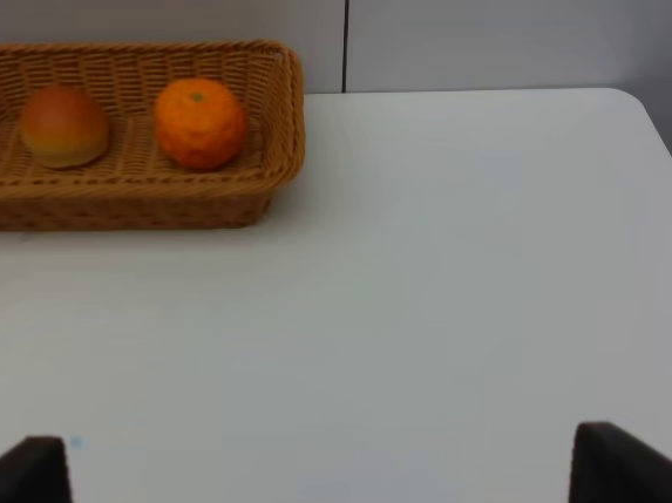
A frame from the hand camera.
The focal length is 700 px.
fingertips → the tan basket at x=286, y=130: 430 mm.
